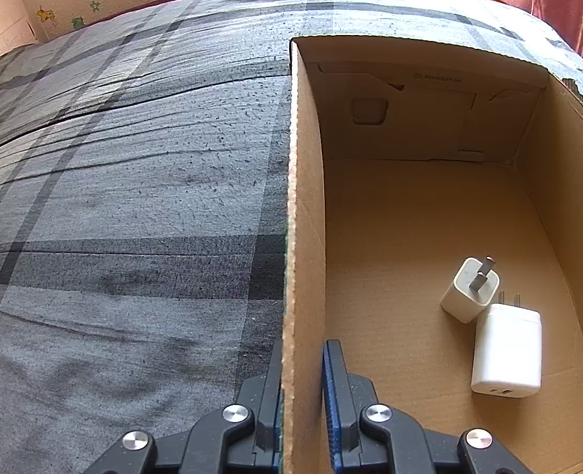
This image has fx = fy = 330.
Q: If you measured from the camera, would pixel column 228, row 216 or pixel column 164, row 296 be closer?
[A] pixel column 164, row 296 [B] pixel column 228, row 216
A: [A]
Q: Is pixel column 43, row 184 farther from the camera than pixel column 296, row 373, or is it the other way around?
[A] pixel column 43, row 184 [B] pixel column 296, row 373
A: [A]
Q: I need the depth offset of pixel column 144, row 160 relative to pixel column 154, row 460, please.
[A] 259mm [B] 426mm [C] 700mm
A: [A]
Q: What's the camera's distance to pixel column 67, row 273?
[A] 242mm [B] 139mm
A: [A]
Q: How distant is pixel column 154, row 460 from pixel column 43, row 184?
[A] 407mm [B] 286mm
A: [A]
